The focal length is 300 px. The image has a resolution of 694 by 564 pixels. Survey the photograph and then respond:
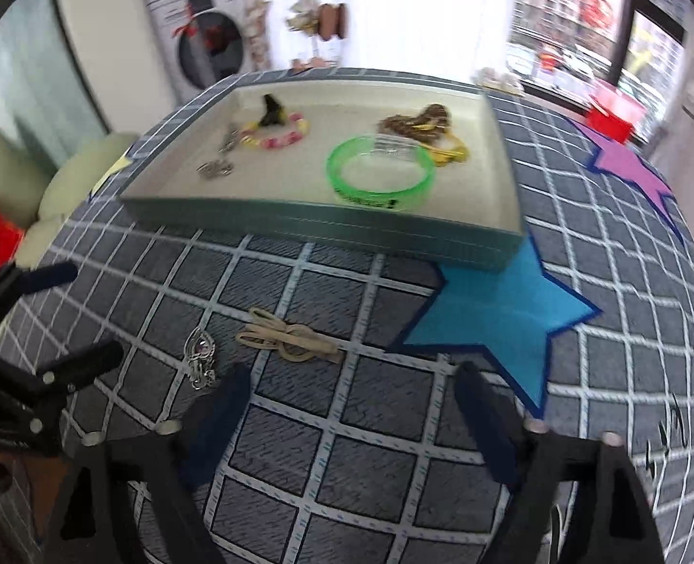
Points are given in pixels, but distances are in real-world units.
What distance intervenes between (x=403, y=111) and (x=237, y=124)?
0.578 feet

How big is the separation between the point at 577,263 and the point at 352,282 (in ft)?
0.506

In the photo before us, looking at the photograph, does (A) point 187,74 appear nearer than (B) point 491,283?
No

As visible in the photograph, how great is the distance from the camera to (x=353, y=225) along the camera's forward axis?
153mm

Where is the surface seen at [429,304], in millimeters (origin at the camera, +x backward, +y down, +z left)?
(-150, 11, -43)

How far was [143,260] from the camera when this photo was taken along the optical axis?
0.184 metres

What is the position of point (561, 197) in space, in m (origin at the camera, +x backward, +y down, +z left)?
(-0.191, -0.071, -0.176)

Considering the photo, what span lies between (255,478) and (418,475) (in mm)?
73

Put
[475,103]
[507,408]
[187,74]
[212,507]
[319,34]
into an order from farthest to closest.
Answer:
[319,34] > [187,74] > [475,103] > [212,507] > [507,408]

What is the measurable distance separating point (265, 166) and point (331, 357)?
0.537 feet

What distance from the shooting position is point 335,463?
11.1 centimetres

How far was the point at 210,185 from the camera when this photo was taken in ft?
0.709

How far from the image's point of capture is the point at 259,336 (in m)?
0.146

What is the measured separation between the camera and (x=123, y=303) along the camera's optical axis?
0.540ft

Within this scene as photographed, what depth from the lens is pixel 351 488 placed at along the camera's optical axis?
104 mm

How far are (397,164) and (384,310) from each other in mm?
121

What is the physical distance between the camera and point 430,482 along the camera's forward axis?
0.103 meters

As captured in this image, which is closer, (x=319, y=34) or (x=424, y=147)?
(x=424, y=147)

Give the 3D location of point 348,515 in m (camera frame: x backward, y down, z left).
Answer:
(-0.097, 0.099, 0.000)

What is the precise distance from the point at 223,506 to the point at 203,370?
7.1 cm

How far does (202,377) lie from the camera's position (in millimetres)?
135

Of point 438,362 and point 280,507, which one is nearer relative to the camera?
point 280,507

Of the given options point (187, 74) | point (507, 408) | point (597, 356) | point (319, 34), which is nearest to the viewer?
point (507, 408)
